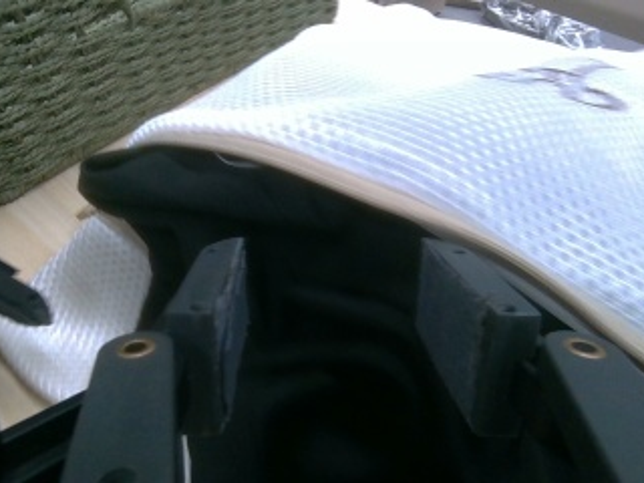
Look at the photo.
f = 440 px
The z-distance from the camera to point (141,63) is 27.5 centimetres.
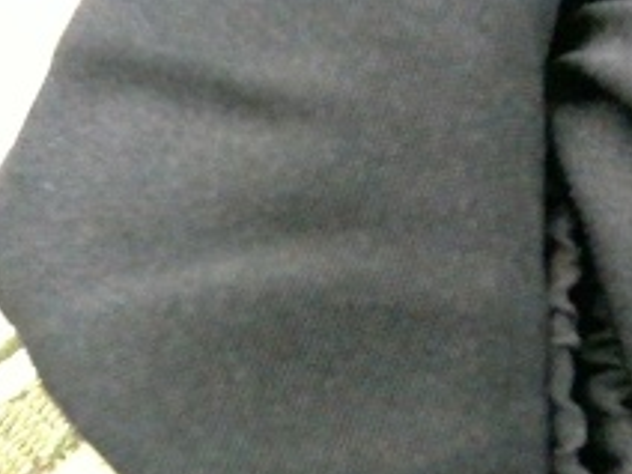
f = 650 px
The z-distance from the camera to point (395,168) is 5.9 centimetres.
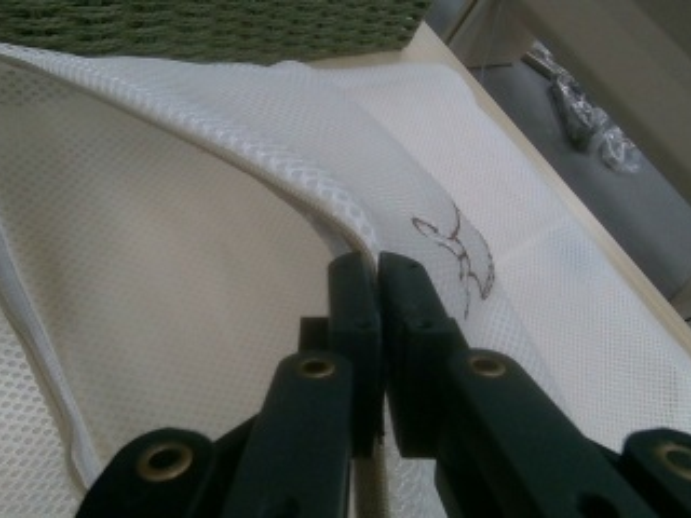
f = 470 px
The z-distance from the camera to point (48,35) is 24.3 centimetres.
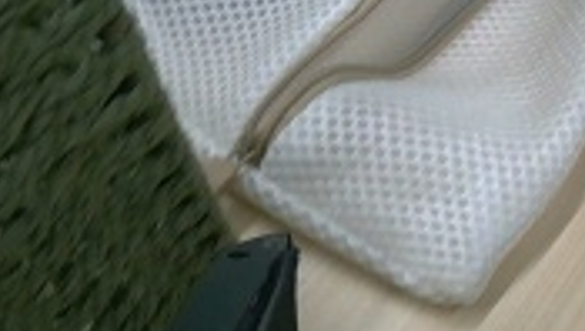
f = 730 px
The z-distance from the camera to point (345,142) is 19.9 centimetres.
